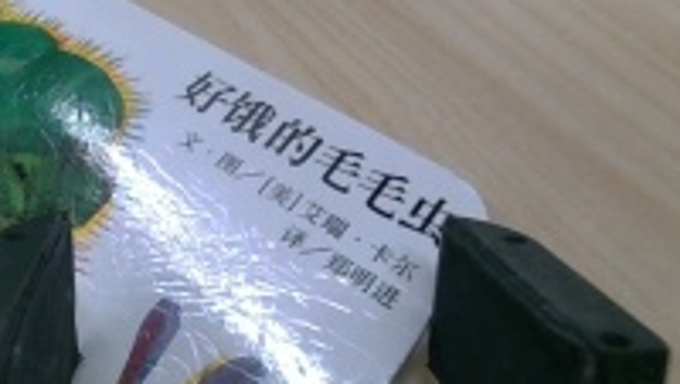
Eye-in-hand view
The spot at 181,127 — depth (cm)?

Roughly 13.2 cm from the viewpoint.

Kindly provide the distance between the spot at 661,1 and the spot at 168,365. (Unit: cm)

Straight line: 12.1 cm.

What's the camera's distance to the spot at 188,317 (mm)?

Maybe 113 mm.

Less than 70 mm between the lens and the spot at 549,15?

No.

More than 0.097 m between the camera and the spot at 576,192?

Yes.

